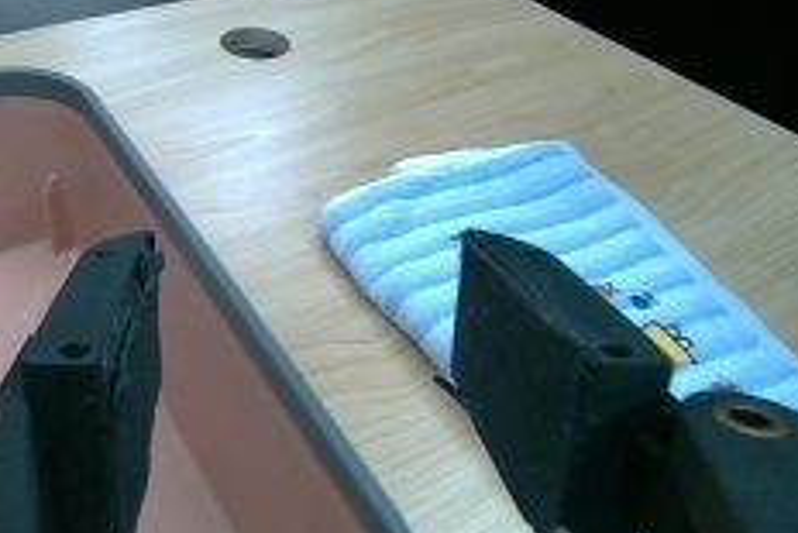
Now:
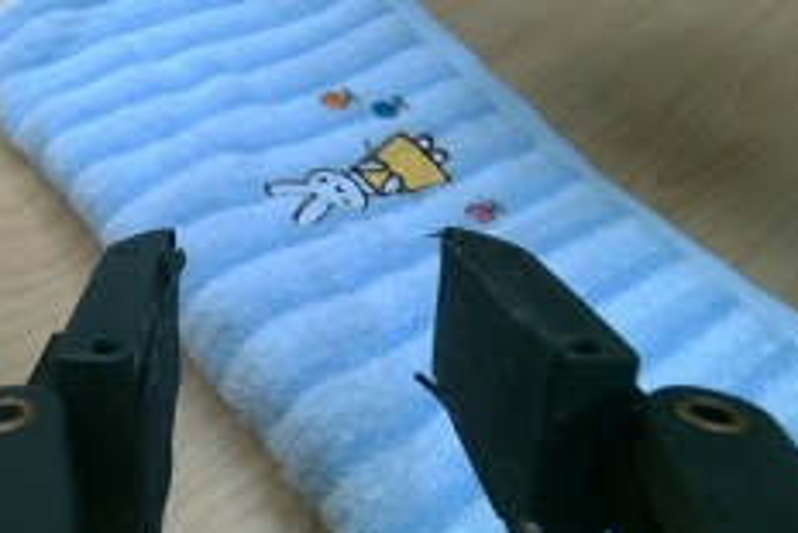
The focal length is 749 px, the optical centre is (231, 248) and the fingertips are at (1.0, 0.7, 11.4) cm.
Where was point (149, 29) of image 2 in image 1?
[459, 219]
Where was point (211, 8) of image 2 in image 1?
[499, 207]
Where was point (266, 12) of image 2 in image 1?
[539, 214]
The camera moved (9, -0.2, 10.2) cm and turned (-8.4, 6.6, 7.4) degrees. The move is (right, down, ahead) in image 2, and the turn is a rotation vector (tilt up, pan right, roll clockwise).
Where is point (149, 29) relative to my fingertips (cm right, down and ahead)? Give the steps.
Same point in image 1: (459, 219)
Lens distortion: small
Without the rotation = (459, 219) rotated by (8.4, -6.6, -7.4) degrees = (358, 87)
Shift in x = 358 - 149 = 209 px
Pixels from centre = 358 - 231 = 127 px
Depth = (focal length * move right - pixels from centre * move ahead) / shift = (749 * 9 - 127 * 10.2) / 209 = (6741 - 1295.4) / 209 = 5445.6 / 209 = 26.1 cm
Right of the camera = (x - centre x) * depth / focal length = (149 - 231) * 26.1 / 749 = -2.9 cm
Down from the camera = (y - centre y) * depth / focal length = (29 - 248) * 26.1 / 749 = -7.6 cm
Offset = (right, down, depth) - fingertips = (-2.9, -7.6, 26.1) - (1.0, 0.7, 11.4) = (-3.9, -8.3, 14.7) cm
Would the fingertips close on that exact spot? no
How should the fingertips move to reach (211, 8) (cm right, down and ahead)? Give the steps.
Same point in image 1: (499, 207)
Lens distortion: small
Without the rotation = (499, 207) rotated by (8.4, -6.6, -7.4) degrees = (396, 70)
Shift in x = 396 - 211 = 185 px
Pixels from centre = 396 - 231 = 165 px
Depth = (focal length * move right - pixels from centre * move ahead) / shift = (749 * 9 - 165 * 10.2) / 185 = (6741 - 1683) / 185 = 5058 / 185 = 27.3 cm
Right of the camera = (x - centre x) * depth / focal length = (211 - 231) * 27.3 / 749 = -0.7 cm
Down from the camera = (y - centre y) * depth / focal length = (8 - 248) * 27.3 / 749 = -8.7 cm
Offset = (right, down, depth) - fingertips = (-0.7, -8.7, 27.3) - (1.0, 0.7, 11.4) = (-1.7, -9.4, 15.9) cm
Would the fingertips close on that exact spot? no
